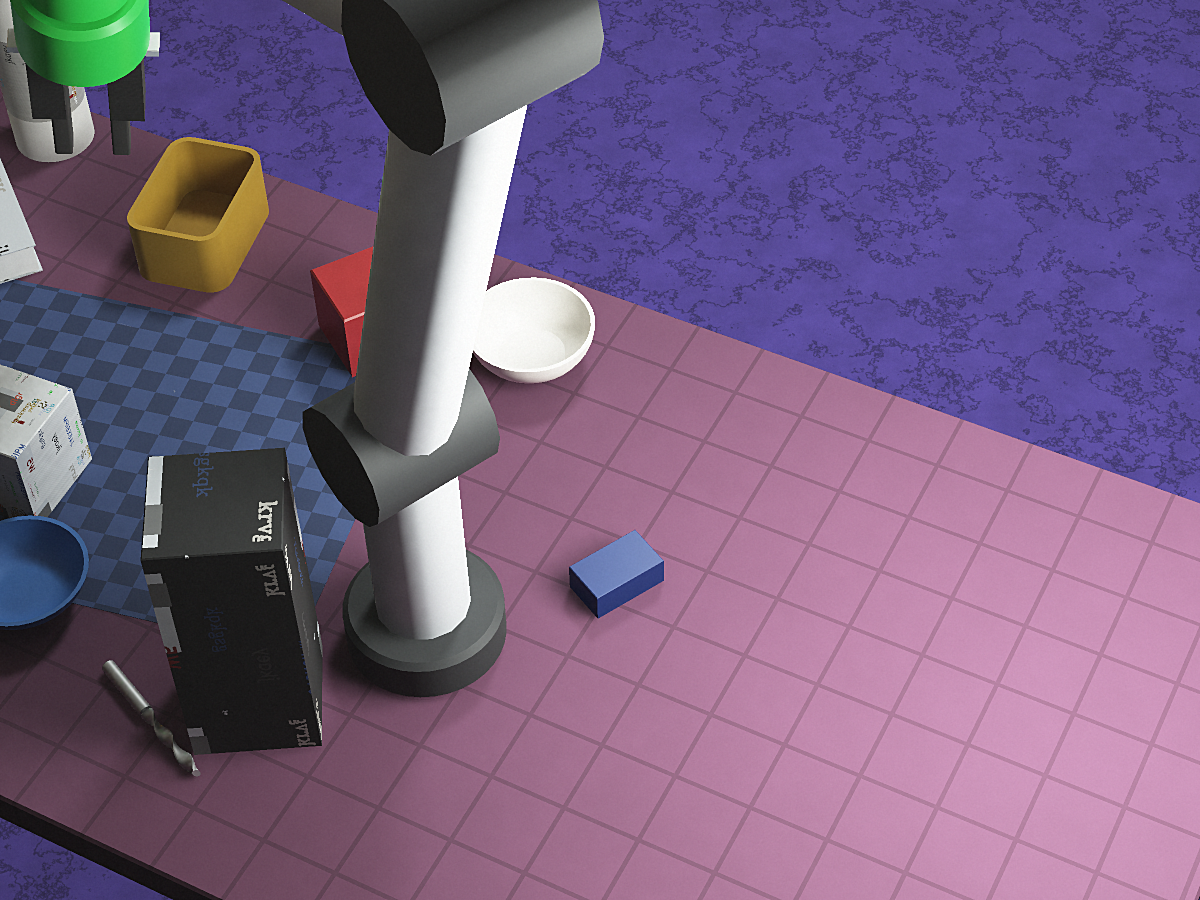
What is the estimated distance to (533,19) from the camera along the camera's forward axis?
38.21 inches

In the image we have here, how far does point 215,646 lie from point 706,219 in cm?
174.6

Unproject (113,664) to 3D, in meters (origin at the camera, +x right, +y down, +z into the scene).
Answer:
(-0.304, 0.134, 1.453)

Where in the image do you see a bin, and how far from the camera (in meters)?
(198, 214), 1.725 meters

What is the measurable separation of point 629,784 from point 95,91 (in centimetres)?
204.2

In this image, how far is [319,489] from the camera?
5.094ft

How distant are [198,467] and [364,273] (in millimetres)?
326

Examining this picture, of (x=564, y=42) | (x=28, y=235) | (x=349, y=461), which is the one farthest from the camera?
(x=28, y=235)

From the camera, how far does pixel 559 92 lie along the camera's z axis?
10.374 ft

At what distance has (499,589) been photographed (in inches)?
57.24

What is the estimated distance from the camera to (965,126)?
310.0 cm

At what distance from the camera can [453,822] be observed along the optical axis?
138.3 cm

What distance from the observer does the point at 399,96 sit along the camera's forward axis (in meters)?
0.989

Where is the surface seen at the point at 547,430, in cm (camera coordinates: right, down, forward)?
(-3.6, -1.3, 158.3)

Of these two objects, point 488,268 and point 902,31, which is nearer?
point 488,268

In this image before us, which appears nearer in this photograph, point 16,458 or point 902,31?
point 16,458

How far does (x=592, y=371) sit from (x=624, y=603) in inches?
8.01

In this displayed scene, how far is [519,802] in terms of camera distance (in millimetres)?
1391

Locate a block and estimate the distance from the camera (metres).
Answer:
(616,573), 1.474 metres
